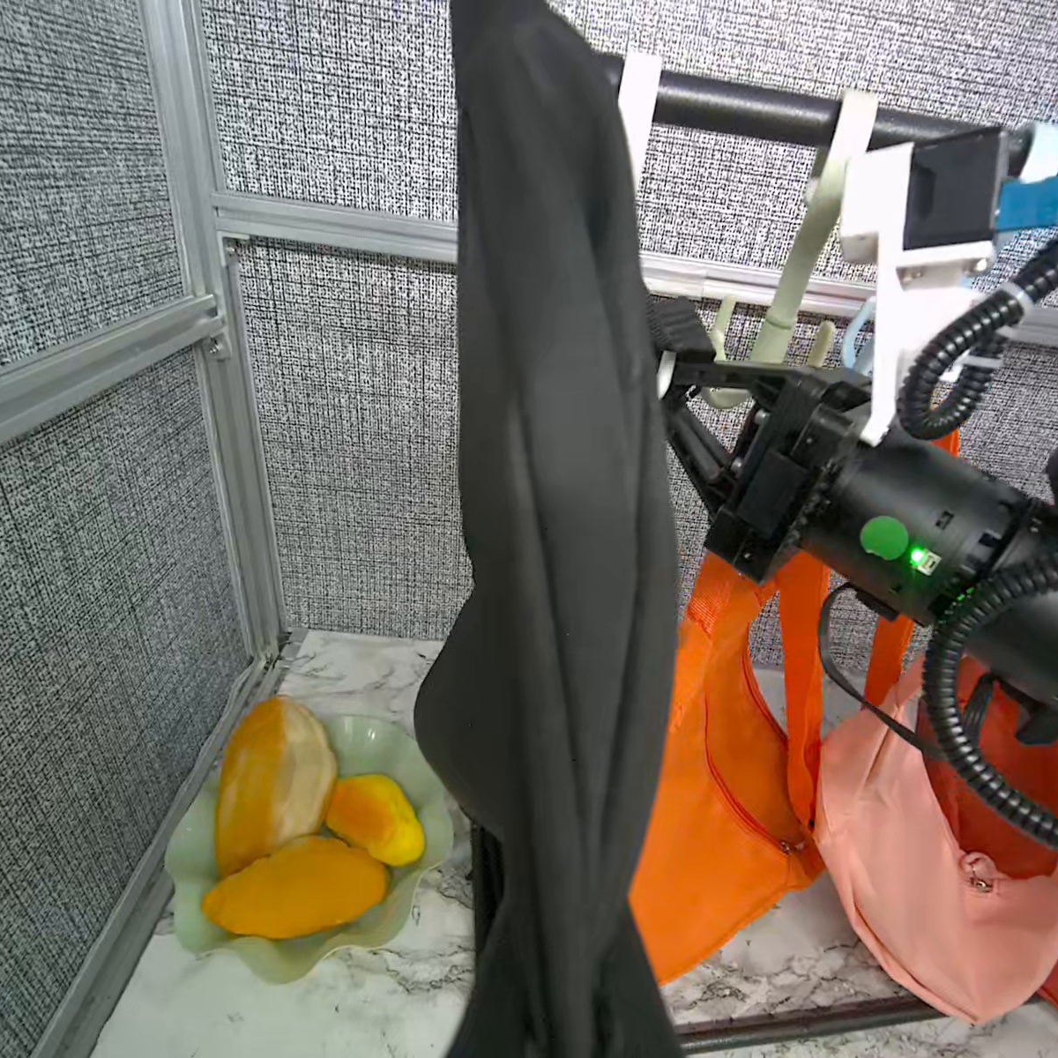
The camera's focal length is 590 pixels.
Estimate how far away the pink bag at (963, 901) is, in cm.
46.7
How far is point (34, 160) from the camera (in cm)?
40.3
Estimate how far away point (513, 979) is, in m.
0.063
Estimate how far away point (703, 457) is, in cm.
23.8
